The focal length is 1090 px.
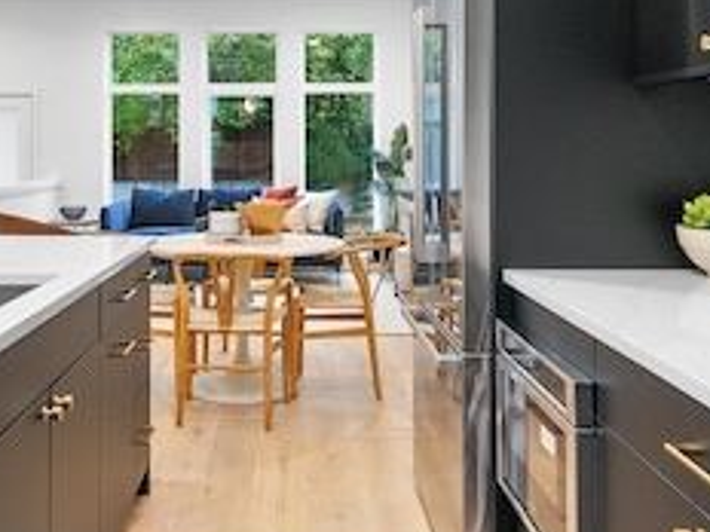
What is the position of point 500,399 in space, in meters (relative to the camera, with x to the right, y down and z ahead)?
(0.33, 0.30, 2.50)

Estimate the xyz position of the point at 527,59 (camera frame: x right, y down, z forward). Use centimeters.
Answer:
(38, -46, 249)

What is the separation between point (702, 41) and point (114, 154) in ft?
29.0

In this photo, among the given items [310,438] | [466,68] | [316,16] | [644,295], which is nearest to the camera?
[644,295]

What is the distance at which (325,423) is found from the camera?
474cm

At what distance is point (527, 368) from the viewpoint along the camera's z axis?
2.23 metres

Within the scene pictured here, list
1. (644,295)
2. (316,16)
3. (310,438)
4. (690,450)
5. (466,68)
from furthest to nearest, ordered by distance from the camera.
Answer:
(316,16), (310,438), (466,68), (644,295), (690,450)

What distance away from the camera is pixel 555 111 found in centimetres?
250

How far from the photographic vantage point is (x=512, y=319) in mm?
2483

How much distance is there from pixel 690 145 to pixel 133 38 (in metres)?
8.49

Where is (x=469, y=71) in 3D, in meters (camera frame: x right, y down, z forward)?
(0.27, -0.47, 2.66)

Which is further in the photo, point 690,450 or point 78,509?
point 78,509

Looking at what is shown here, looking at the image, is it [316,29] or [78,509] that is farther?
[316,29]

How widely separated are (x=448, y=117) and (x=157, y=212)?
7.42m

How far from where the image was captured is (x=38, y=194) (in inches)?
370

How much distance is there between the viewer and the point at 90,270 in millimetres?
2552

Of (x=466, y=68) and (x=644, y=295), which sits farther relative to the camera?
(x=466, y=68)

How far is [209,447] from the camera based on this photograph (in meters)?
4.27

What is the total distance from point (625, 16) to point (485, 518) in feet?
3.95

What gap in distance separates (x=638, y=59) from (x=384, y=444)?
2296 mm

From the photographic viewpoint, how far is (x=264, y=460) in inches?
162

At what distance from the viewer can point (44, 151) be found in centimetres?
1017

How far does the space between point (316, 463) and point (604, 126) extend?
2.02 meters
